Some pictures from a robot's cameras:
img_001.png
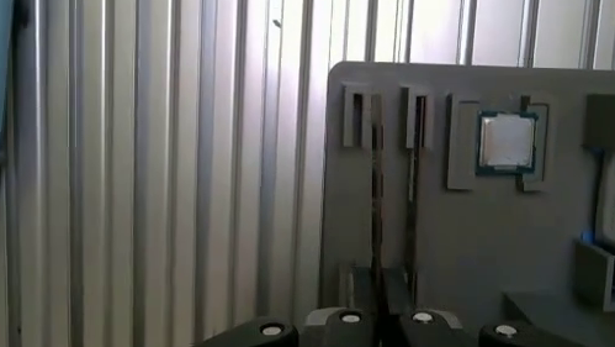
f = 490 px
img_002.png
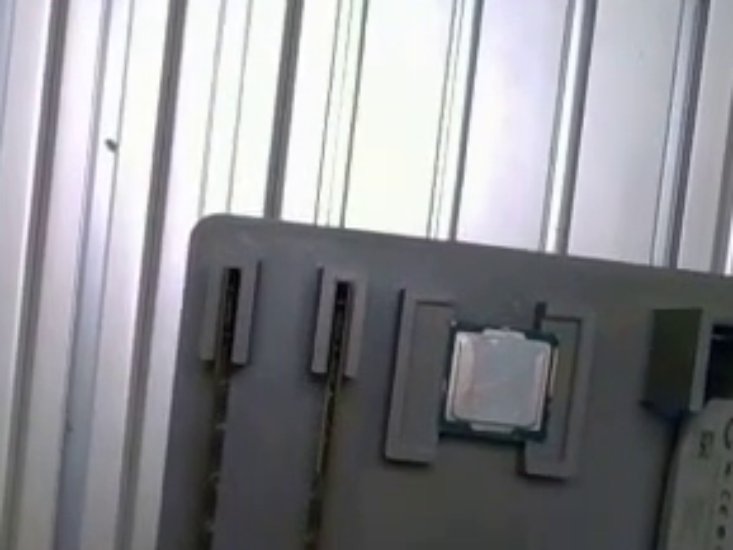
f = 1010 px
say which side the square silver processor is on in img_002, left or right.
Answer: Right
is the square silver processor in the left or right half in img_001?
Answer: Right
